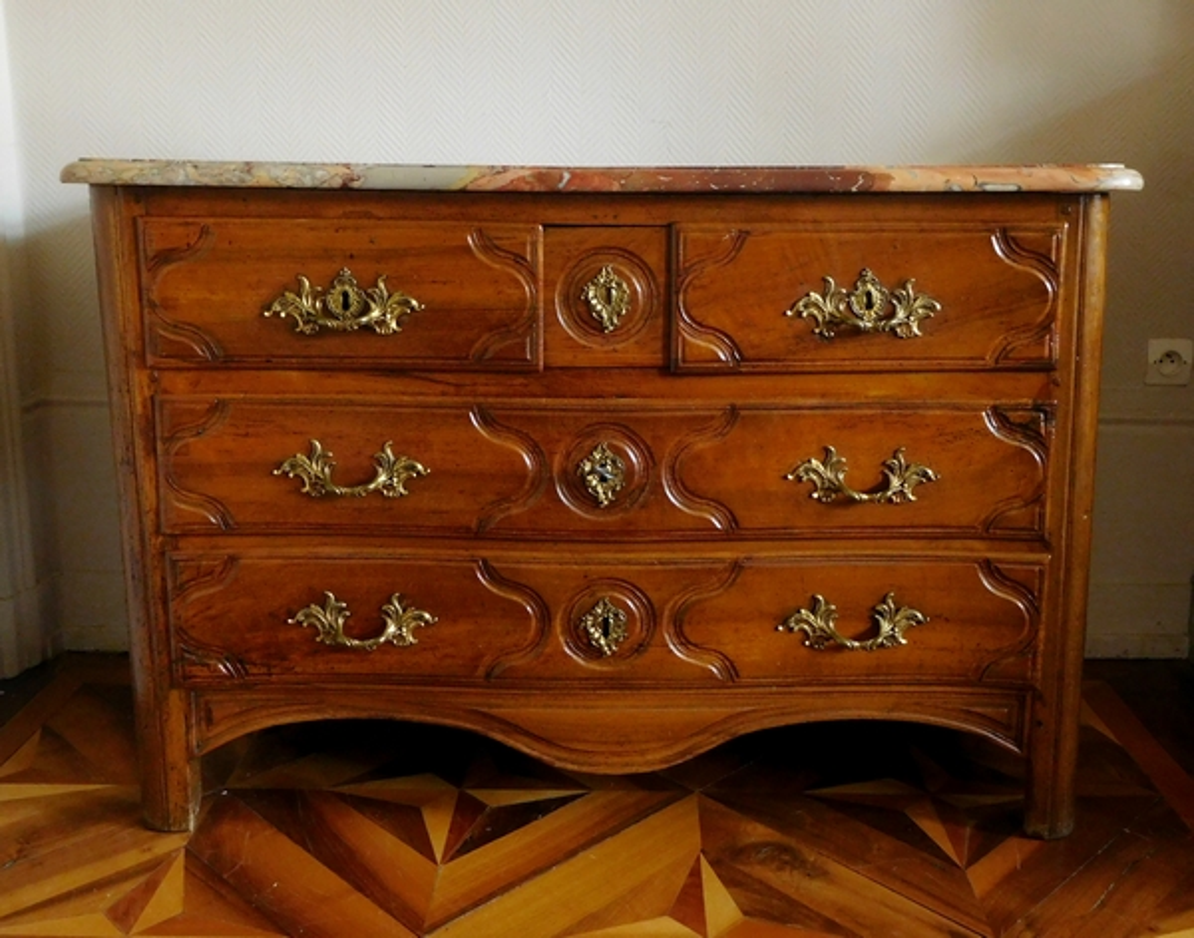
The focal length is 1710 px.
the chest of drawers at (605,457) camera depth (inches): 81.9
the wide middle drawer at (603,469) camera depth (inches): 81.9
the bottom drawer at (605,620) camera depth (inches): 83.6
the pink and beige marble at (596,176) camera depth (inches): 78.4
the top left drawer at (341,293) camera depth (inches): 80.4
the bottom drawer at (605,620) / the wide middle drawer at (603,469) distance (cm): 19.3
